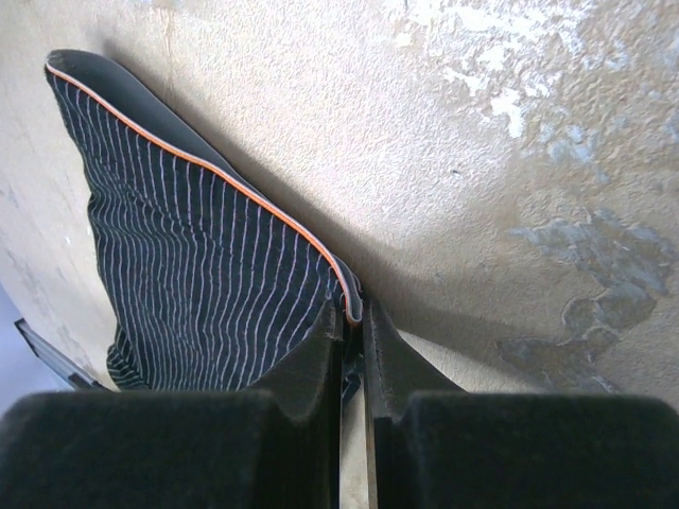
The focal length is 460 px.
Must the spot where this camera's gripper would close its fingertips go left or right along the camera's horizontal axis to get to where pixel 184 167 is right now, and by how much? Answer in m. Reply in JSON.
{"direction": "left", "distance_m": 0.059}

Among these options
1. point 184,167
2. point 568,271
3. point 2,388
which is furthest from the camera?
point 2,388

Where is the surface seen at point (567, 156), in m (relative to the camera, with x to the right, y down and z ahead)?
(0.045, -0.019, 0.088)

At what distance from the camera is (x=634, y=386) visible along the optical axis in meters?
0.103

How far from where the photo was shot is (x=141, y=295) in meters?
0.253

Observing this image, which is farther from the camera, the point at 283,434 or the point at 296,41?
the point at 296,41

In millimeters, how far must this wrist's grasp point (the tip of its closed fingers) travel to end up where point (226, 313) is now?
78

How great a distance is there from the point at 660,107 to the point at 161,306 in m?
0.232

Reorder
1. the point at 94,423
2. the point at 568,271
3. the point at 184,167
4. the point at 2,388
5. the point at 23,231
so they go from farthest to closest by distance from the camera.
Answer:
the point at 2,388 → the point at 23,231 → the point at 184,167 → the point at 568,271 → the point at 94,423

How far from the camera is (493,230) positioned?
0.352 ft

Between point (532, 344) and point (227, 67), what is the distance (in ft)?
0.384

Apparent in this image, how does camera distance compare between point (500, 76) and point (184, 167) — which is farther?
point (184, 167)

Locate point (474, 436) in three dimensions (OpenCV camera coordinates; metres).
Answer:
(0.010, 0.013, 0.032)

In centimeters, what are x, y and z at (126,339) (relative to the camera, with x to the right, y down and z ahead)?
(-14.1, 5.7, 31.0)

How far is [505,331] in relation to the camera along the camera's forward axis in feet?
0.392

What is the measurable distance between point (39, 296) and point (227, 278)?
44.0 cm

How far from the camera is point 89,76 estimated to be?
0.547ft

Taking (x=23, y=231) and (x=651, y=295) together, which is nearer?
(x=651, y=295)

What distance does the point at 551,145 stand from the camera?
0.089m

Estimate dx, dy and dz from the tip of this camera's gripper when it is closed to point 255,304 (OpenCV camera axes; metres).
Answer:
(-0.039, 0.002, 0.036)

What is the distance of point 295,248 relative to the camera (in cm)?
15.2

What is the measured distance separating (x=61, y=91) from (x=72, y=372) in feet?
1.885

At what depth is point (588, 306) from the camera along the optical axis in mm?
101

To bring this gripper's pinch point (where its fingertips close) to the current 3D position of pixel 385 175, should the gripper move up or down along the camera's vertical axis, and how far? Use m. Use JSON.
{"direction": "up", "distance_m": 0.038}

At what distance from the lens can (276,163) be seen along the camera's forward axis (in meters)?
0.147

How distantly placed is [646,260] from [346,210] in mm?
78

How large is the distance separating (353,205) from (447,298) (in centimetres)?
3.8
